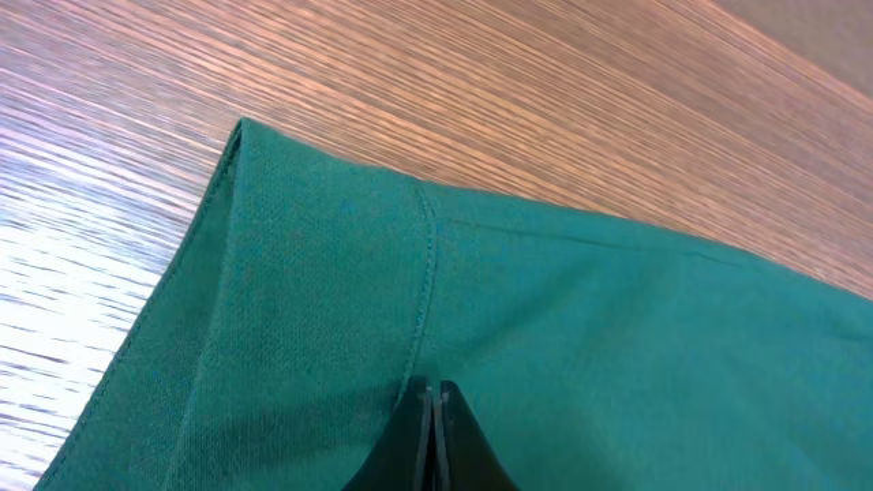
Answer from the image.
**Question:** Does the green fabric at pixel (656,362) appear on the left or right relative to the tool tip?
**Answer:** To line up with the green fabric at pixel (656,362), the gripper must shift right.

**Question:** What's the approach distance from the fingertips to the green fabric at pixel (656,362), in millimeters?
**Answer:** Ignoring sideways offset, the green fabric at pixel (656,362) is ahead of the fingertips along the tool axis by 34 mm.

